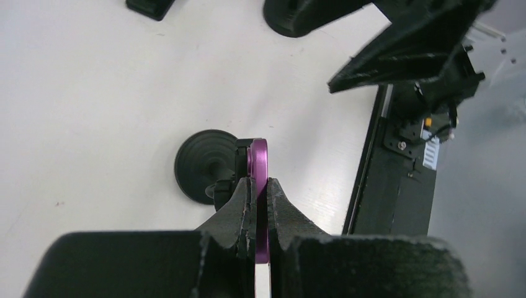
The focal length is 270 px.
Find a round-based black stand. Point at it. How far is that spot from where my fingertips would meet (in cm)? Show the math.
Where the fingertips would meet: pixel (263, 185), depth ~ 14.9 cm
Round-based black stand: pixel (205, 159), depth ~ 42.1 cm
Forward = object depth - fingertip depth = 42.1 - 14.9 = 27.2 cm
Right of the fingertips ~ -9.3 cm
Down from the fingertips ~ -0.6 cm
Total distance = sqrt(forward**2 + right**2 + down**2) = sqrt(27.2**2 + (-9.3)**2 + (-0.6)**2) = 28.8 cm
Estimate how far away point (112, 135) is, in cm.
41.8
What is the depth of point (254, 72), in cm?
48.9
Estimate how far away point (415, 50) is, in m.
0.183
